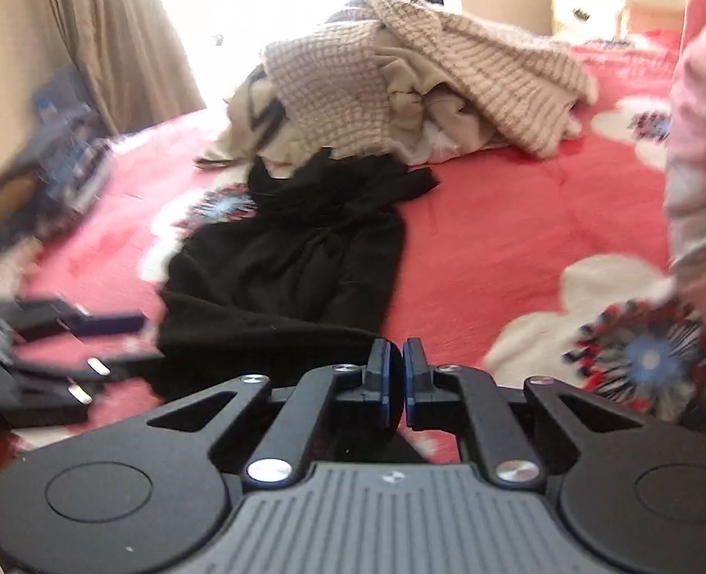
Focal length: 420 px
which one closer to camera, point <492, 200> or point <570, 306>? point <570, 306>
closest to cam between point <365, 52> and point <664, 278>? point <664, 278>
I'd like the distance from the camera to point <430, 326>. 0.301 m
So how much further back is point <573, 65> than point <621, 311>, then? 0.225 m
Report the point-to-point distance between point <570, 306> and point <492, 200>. 0.154 m
